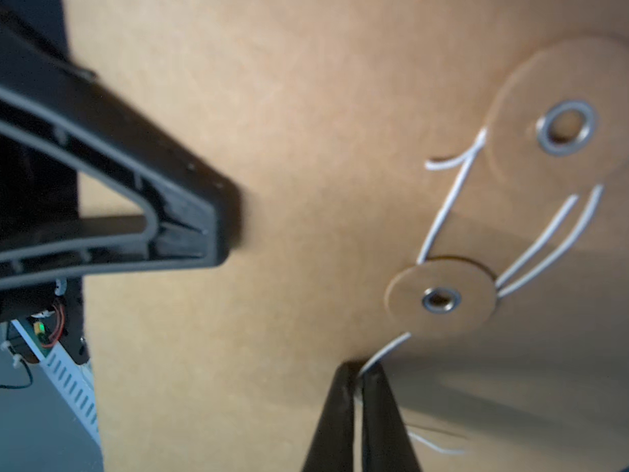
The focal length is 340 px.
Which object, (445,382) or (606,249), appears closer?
(606,249)

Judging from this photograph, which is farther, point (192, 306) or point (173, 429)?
point (173, 429)

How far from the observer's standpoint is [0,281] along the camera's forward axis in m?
0.08

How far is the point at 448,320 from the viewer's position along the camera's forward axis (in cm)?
8.1

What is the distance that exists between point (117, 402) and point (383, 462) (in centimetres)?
9.8

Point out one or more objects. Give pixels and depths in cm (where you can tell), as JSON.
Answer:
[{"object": "larger disc", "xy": [567, 127], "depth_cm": 5.2}, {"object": "small paper disc", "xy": [441, 299], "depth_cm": 8.0}, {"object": "white string", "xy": [441, 217]}]

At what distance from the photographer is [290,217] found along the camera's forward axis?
7.0 cm

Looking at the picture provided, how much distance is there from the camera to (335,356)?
0.314 ft

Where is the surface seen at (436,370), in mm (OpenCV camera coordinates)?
(34, 33, 94)

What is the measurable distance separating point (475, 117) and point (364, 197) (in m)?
0.02

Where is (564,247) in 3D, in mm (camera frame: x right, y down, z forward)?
(51, 2, 66)

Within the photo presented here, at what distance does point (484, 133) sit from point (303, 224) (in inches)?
1.48

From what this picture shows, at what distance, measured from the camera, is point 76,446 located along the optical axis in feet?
1.52

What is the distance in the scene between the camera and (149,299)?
9.5 centimetres

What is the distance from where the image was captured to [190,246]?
7.1 centimetres

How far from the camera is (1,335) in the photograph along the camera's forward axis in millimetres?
512

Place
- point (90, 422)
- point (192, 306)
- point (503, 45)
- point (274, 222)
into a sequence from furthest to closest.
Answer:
1. point (90, 422)
2. point (192, 306)
3. point (274, 222)
4. point (503, 45)

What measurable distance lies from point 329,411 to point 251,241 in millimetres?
42
